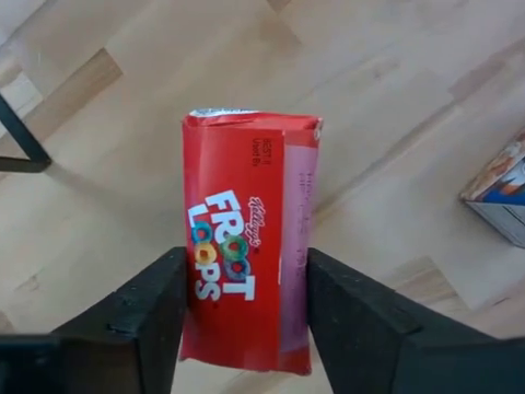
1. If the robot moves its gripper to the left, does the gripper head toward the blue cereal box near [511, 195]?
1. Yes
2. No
2
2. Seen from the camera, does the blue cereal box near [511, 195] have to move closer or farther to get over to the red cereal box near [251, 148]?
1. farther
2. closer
2
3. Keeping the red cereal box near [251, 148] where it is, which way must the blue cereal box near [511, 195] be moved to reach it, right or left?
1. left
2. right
1
